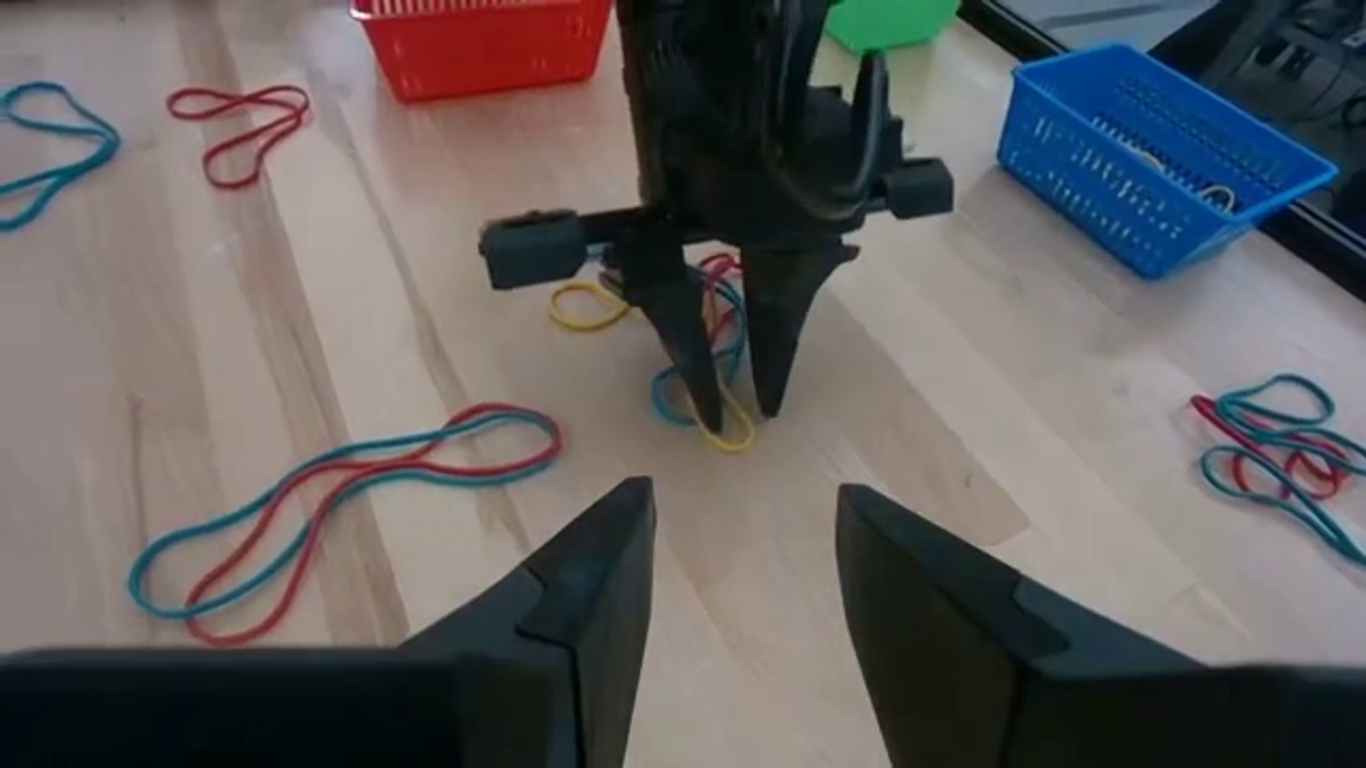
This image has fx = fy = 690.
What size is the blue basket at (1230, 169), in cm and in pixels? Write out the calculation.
Physical size ≈ 14.4 cm
Edge pixels: (1015, 88), (1250, 227)
Apparent size = √((1250 - 1015)² + (227 - 88)²) = 273 px
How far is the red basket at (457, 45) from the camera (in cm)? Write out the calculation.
Physical size ≈ 13.0 cm
Edge pixels: (376, 51), (598, 51)
Apparent size = 598 - 376 = 222 px
Depth = focal length · physical size / apparent size = 690 · 13.0 / 222 = 40.4 cm
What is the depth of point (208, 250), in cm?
32.3
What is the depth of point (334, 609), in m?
0.232
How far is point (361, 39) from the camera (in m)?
0.450
